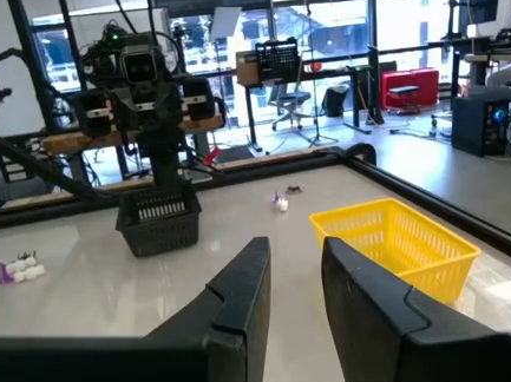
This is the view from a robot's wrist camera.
the yellow basket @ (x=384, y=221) lateral displacement from the jaws: Right: 12.8 centimetres.
forward fingertip travel left to the yellow basket: 32.9 centimetres.
